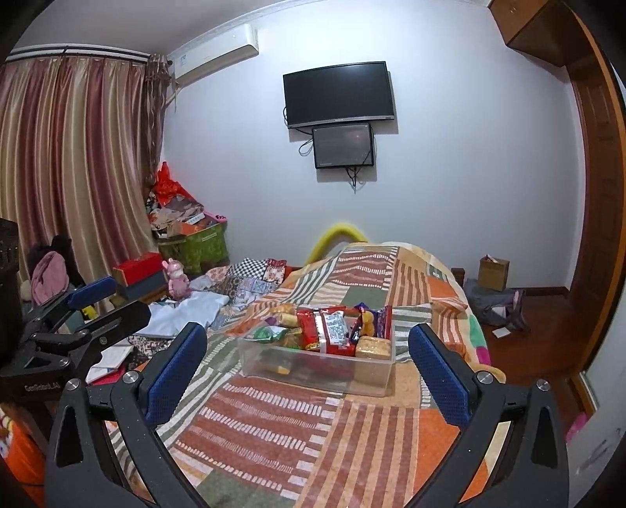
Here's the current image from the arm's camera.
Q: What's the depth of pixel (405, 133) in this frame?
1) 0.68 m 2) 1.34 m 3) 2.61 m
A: 2
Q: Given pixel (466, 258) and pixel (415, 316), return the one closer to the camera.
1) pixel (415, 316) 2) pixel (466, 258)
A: 1
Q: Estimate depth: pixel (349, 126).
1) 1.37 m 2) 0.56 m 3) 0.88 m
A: 1
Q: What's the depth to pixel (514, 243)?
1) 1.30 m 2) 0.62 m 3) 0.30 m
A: 1
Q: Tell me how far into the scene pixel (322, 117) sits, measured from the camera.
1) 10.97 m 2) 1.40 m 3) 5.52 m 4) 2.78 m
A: 2
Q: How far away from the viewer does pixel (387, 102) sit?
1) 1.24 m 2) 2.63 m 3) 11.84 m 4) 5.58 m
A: 1
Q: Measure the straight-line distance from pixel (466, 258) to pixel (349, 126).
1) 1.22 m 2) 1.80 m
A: 1
